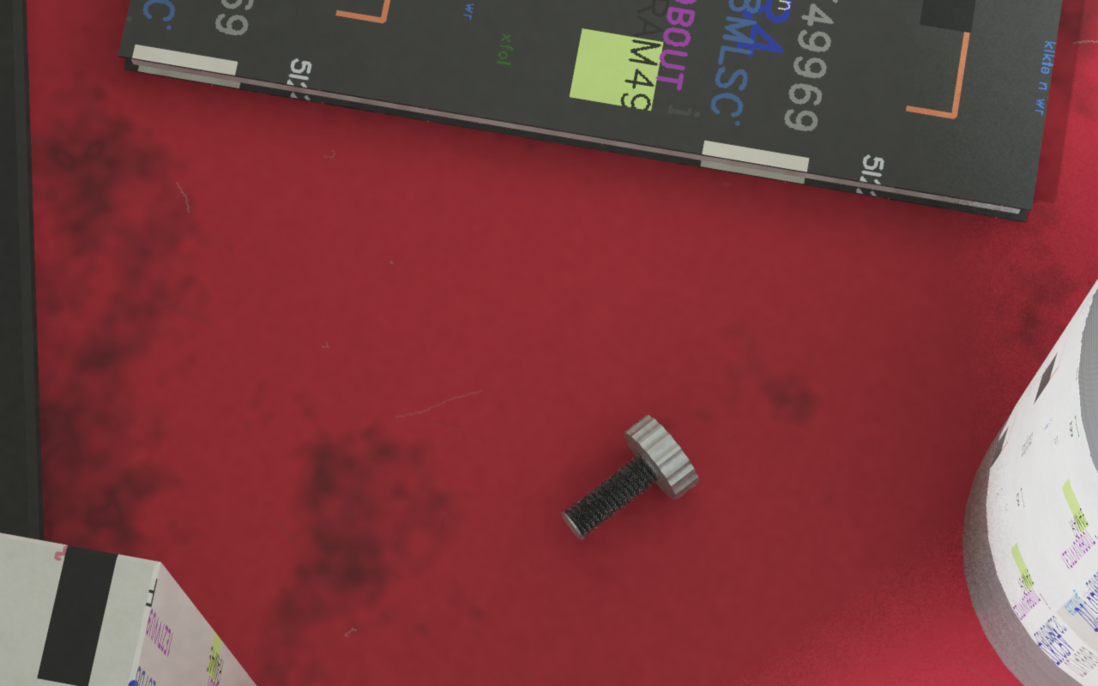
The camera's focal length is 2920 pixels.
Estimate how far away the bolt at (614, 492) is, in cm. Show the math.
Real size ≈ 3.0 cm
Endpoints: (569, 528), (677, 445)
Apparent size = √((677 − 569)² + (528 − 445)²) = 136 px
Depth = focal length × real size / apparent size = 2920 × 3.0 / 136 = 64.4 cm
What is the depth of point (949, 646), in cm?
65.3
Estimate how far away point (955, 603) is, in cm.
65.6
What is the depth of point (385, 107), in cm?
68.5
